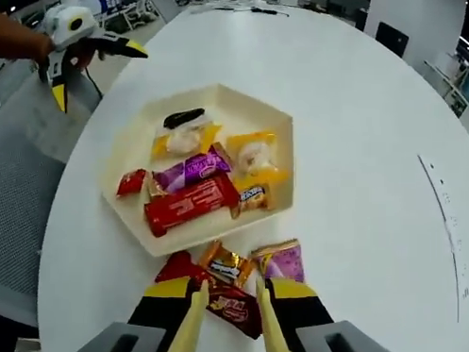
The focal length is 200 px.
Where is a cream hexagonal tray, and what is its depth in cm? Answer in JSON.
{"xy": [242, 113], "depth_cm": 24.1}
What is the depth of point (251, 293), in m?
0.147
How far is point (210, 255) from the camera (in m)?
0.161
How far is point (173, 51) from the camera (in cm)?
40.8
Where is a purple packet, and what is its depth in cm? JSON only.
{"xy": [198, 167], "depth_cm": 18.5}
